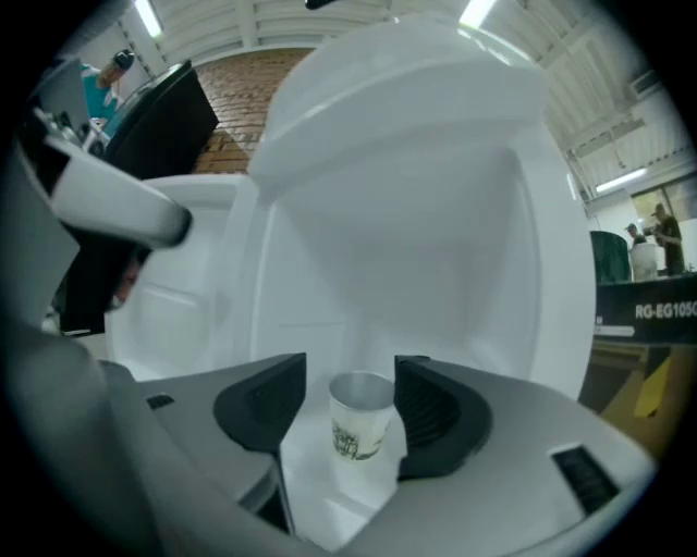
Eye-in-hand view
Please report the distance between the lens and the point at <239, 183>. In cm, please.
17.5

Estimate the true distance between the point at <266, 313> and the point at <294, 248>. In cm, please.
9.7

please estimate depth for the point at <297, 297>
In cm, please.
23.3

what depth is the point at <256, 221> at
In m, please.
0.180

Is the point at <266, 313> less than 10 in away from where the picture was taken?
Yep.

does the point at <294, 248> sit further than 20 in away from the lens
Nope.

